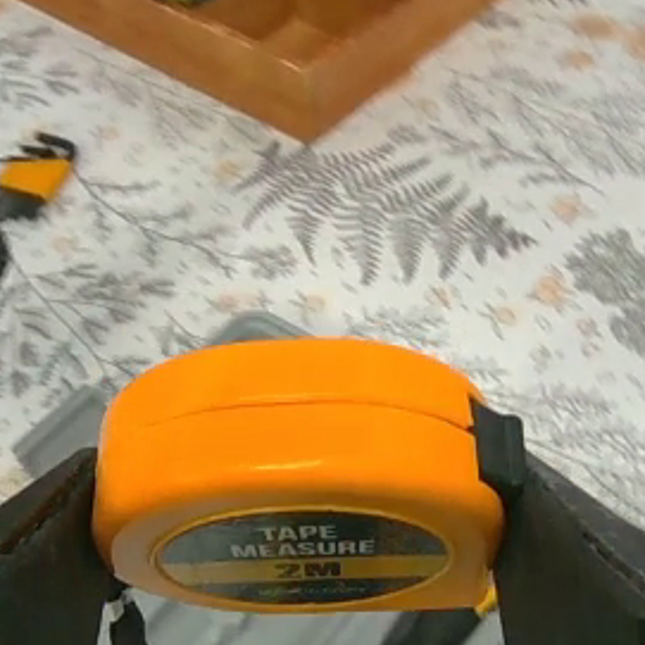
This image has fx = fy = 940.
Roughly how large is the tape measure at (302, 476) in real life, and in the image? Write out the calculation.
Actual span: about 5.4 cm
Endpoints: (98, 476), (522, 476)
Span in pixels = 522 - 98 = 424 px
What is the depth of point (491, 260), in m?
0.45
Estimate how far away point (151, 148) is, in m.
0.52
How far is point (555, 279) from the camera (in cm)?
44.1
